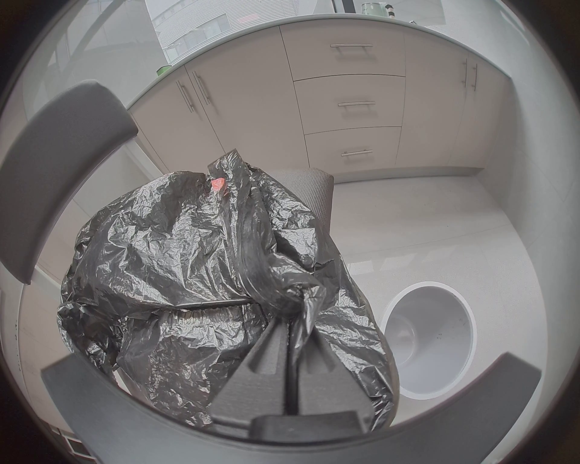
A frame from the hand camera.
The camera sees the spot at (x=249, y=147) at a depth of 64.7 cm.
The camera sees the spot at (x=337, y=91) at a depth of 44.7 cm.
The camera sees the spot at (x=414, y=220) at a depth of 60.5 cm.
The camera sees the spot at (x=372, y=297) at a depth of 47.5 cm.
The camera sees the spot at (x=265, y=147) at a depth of 64.8 cm.
